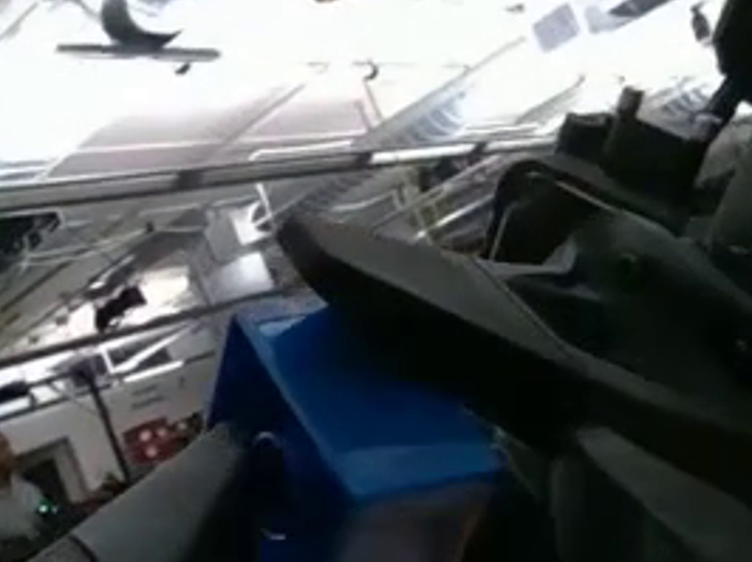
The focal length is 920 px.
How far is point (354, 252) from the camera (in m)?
0.109
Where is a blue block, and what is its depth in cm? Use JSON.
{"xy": [357, 487], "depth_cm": 9.0}
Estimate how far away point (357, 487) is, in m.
0.090
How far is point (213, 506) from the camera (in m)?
0.082
